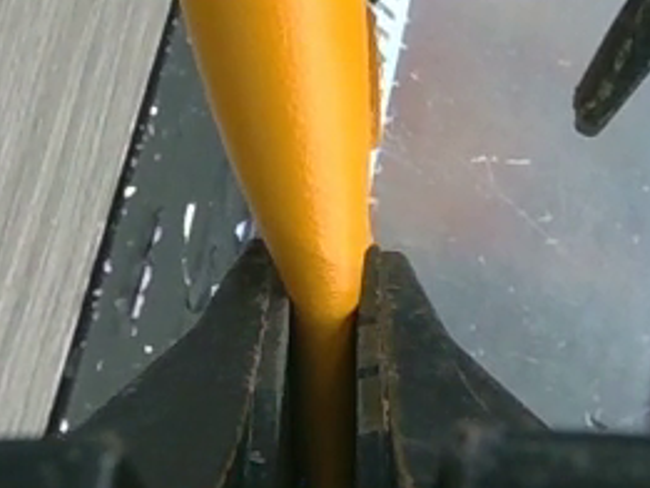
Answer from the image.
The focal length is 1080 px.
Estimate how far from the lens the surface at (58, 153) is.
roughly 0.357 m
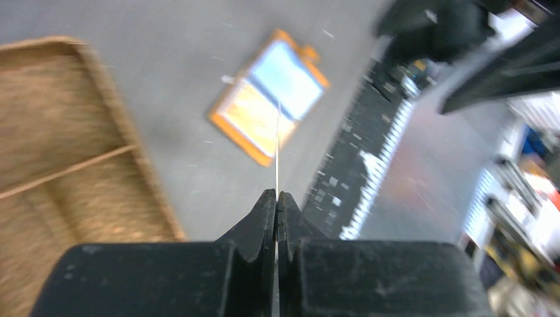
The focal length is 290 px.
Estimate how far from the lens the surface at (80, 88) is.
roughly 0.286 m
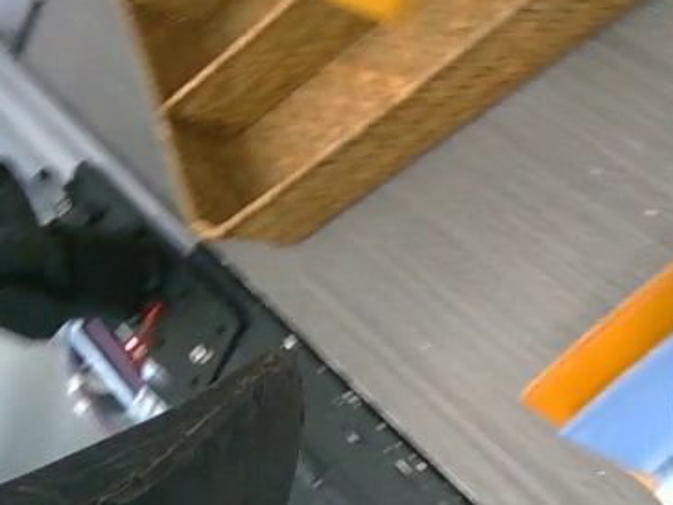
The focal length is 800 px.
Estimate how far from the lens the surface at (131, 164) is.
roughly 0.598 m
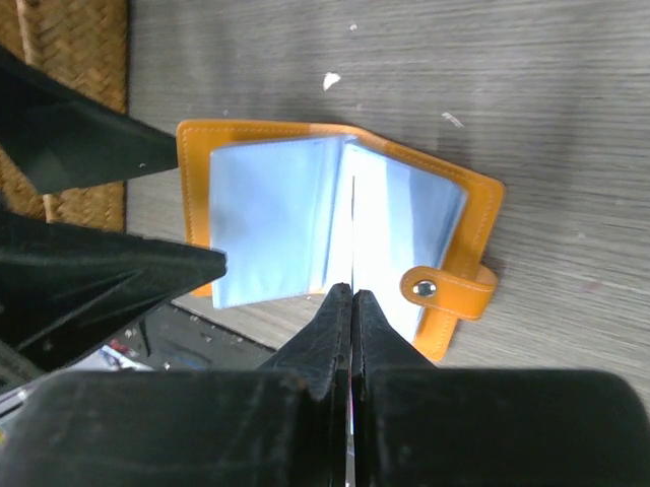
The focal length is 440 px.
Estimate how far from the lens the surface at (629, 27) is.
roughly 0.133 m
